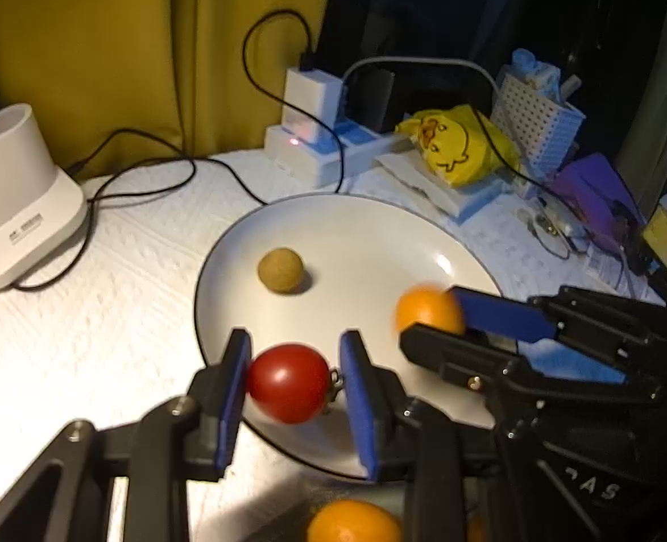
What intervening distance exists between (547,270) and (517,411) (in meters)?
0.240

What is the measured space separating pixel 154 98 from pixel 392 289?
0.226 m

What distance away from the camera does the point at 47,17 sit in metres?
0.117

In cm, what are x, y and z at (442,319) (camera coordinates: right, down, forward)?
(4.8, 2.1, 14.8)

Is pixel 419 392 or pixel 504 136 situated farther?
pixel 504 136

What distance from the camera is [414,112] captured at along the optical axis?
317 mm

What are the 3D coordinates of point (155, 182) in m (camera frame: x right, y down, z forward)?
(-0.139, -0.069, 0.243)

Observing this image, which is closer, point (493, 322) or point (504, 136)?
point (493, 322)

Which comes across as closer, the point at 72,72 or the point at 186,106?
the point at 72,72

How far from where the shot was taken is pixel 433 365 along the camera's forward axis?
13.6 centimetres

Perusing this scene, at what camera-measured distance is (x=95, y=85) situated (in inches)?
7.06

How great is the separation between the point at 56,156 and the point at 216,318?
0.199m

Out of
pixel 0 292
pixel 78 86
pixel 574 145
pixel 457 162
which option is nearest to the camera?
pixel 0 292

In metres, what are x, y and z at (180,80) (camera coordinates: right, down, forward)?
(-0.116, -0.149, 0.223)

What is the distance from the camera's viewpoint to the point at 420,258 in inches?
8.98

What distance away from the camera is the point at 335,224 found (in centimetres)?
22.7

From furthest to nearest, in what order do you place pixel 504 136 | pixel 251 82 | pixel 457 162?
1. pixel 504 136
2. pixel 457 162
3. pixel 251 82

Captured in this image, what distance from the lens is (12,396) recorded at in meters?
0.109

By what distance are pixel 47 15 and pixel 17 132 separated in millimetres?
81

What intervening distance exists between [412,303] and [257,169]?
7.55 inches

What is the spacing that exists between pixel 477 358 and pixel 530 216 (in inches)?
10.89

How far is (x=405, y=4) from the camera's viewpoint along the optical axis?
1.106ft

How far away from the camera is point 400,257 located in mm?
229
